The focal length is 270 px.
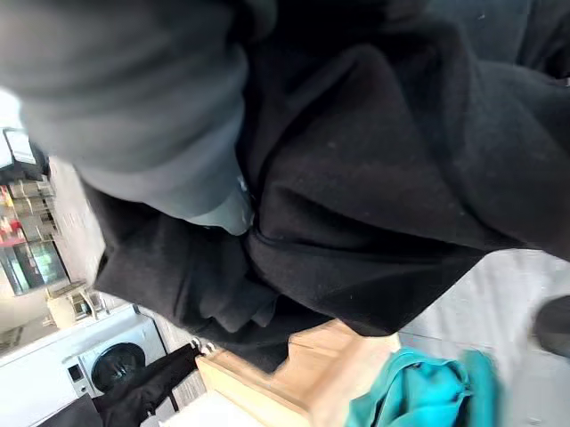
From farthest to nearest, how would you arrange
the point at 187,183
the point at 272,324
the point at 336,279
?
the point at 272,324, the point at 336,279, the point at 187,183

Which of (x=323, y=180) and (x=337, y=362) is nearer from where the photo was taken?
(x=323, y=180)

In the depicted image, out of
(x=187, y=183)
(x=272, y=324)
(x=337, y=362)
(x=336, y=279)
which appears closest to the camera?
(x=187, y=183)

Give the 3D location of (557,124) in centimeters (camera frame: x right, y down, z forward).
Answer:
(7.8, -2.8, 7.3)

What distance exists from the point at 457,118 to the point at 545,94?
0.023 m

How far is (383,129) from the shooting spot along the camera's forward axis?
0.066 metres

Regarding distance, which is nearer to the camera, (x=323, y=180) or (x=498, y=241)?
(x=323, y=180)

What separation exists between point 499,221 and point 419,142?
52 millimetres

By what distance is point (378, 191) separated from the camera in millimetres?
71

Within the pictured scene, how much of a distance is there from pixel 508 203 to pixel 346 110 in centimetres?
6.9

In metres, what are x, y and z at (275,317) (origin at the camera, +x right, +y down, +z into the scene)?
(-0.001, 0.047, 0.134)

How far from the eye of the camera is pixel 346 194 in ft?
0.240

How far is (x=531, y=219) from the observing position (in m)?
0.094

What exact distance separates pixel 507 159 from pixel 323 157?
63mm

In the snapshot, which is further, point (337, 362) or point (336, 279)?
point (337, 362)

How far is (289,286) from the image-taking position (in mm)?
89

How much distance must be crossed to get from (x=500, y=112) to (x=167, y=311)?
113mm

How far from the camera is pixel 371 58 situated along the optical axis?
63 mm

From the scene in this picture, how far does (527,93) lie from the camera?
0.071 metres

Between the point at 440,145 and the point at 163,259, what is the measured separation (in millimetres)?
91

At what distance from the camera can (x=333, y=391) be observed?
0.629 m

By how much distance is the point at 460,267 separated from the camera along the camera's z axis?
118 millimetres

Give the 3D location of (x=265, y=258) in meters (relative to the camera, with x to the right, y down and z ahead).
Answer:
(-0.004, 0.011, 0.088)
